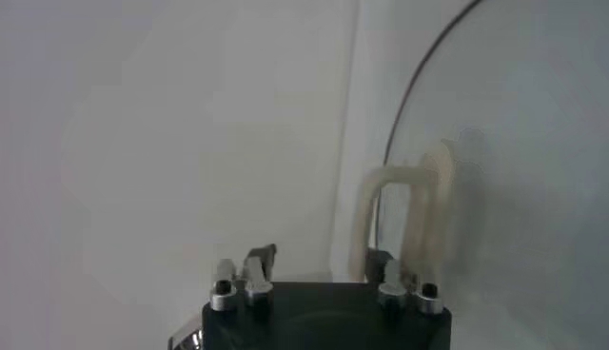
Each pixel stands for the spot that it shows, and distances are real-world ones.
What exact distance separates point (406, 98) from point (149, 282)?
0.56m

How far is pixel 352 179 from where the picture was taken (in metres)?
0.46

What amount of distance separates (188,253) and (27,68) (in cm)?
38.2

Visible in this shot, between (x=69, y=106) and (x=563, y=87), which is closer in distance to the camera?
(x=563, y=87)

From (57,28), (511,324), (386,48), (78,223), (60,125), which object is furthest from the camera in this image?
(78,223)

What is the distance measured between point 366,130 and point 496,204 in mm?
242

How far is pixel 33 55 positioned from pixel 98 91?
0.10 meters

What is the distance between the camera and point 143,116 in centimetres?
50.1

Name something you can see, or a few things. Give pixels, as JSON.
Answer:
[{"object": "cream handle", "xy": [400, 223]}]

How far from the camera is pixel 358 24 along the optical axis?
461 mm

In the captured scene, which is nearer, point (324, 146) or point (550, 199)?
point (550, 199)

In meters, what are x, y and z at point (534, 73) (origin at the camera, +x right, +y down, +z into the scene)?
(0.110, -0.049, 0.149)

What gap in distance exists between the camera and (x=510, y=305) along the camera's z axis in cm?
15.8

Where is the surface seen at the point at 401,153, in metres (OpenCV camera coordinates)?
(0.089, -0.021, 0.293)

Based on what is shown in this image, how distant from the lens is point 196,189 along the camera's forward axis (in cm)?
54.4

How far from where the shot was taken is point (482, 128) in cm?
18.4

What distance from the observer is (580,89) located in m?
0.13

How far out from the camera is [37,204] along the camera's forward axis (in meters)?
0.53
